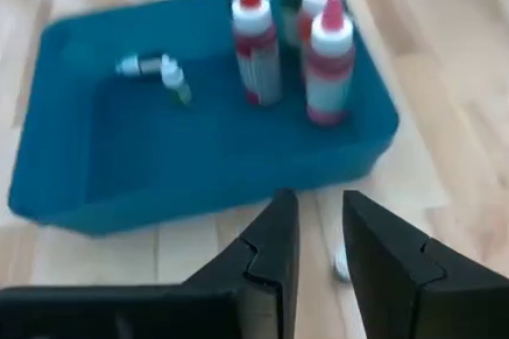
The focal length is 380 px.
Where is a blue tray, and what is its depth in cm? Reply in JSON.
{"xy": [134, 161], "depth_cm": 32.1}
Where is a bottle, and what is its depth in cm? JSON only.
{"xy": [255, 37], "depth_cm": 27.0}
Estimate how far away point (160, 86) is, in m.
0.362
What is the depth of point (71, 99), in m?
0.328
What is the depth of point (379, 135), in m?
0.281
